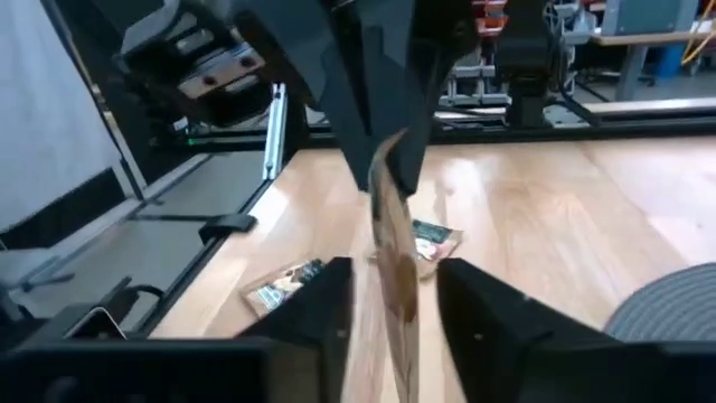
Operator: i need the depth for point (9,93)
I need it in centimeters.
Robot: 161.4 cm.
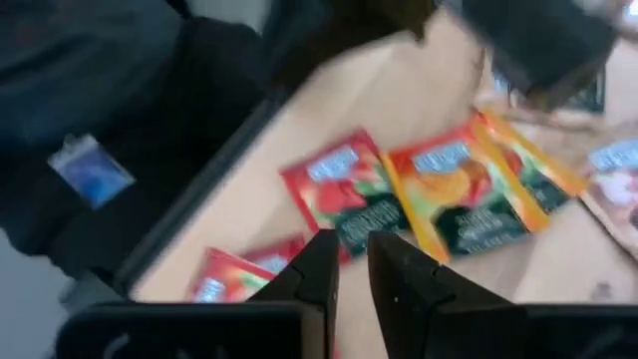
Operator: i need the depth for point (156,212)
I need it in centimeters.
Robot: 50.0 cm.
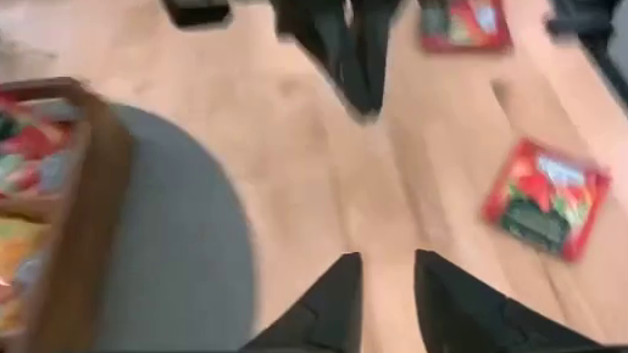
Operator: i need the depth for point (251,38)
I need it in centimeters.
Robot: 37.6 cm.
